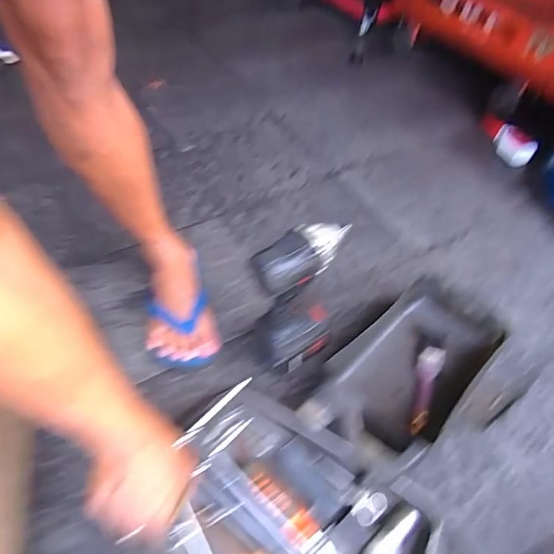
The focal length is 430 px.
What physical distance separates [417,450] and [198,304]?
0.40 m

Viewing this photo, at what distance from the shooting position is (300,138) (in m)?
1.13

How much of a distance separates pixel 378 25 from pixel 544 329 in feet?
3.86

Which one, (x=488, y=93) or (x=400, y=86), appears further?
(x=400, y=86)

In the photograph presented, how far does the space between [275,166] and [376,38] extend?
2.435 feet

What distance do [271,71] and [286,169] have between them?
50.7 centimetres

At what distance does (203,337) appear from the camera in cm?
70.3

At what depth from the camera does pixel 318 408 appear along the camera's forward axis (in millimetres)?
586

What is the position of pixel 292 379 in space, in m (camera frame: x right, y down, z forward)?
(0.026, 0.163, 0.679)

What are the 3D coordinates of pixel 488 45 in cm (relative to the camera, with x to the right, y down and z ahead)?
(59.2, -64.5, 118.3)

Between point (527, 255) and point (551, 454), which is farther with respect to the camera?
point (527, 255)

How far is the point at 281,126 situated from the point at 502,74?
2.111 ft

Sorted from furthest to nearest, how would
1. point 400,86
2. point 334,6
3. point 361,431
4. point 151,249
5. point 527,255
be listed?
1. point 334,6
2. point 400,86
3. point 527,255
4. point 151,249
5. point 361,431

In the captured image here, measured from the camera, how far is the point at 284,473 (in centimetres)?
56.1

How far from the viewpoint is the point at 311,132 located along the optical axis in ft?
3.75

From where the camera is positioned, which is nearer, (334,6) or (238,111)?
(238,111)

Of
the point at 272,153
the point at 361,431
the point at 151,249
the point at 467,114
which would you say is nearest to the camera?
the point at 361,431

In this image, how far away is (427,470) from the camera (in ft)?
1.98

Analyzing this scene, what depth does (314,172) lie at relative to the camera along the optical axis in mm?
1004

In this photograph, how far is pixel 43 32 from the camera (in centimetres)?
41.5

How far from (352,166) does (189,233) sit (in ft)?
1.47

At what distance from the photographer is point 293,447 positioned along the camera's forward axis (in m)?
0.57

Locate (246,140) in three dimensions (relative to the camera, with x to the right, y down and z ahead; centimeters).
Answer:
(-7.8, -35.5, 112.4)
